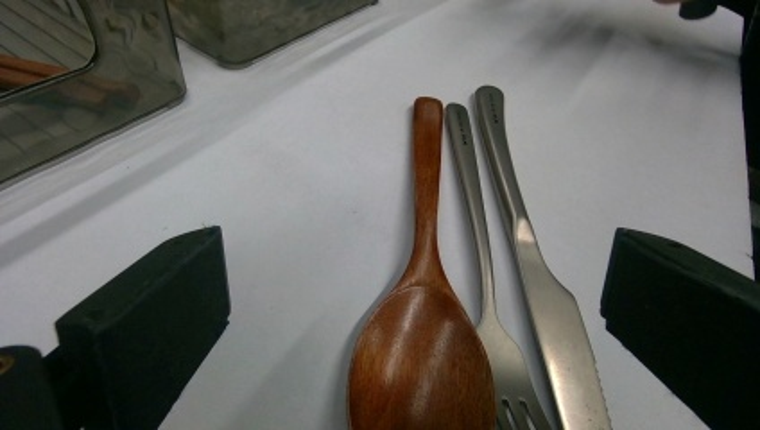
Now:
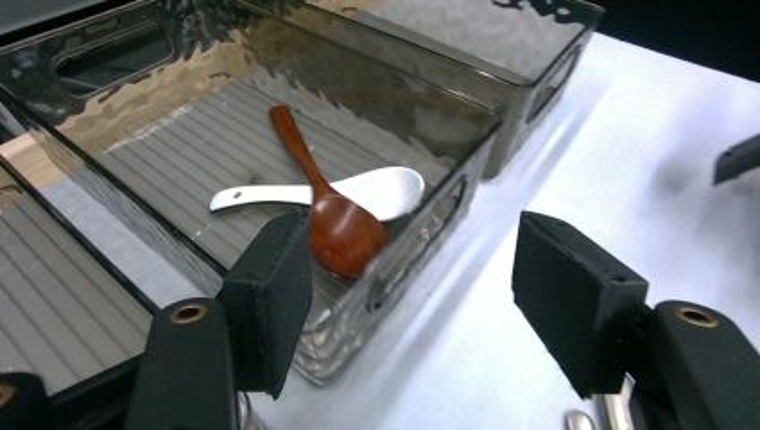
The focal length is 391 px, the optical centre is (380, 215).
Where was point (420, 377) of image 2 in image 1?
[321, 75]
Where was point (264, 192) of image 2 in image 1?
out of view
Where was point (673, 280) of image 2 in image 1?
[545, 59]
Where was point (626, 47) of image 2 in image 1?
out of view
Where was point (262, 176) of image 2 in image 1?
out of view
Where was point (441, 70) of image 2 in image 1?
out of view
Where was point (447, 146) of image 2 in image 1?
out of view
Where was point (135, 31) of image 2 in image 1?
out of view
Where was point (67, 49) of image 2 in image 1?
out of view
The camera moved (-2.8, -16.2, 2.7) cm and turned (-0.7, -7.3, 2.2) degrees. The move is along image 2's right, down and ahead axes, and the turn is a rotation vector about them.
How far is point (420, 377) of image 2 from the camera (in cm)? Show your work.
Same point in image 1: (321, 75)
Lens distortion: small
With the camera's turn undone = (321, 75) rotated by (0.7, 7.3, -2.2) degrees = (366, 73)
Shift in y = 73 - 377 = -304 px
Pixels from centre = 73 - 215 = -142 px
Depth = (focal length * move down - pixels from centre * move ahead) / shift = (391 * (-16.2) - (-142) * 2.7) / (-304) = (-6334.2 - (-383.4)) / (-304) = -5950.8 / (-304) = 19.6 cm
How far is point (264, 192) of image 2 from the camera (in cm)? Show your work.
Same point in image 1: out of view, so can't triangulate
Depth ~ 24.3 cm
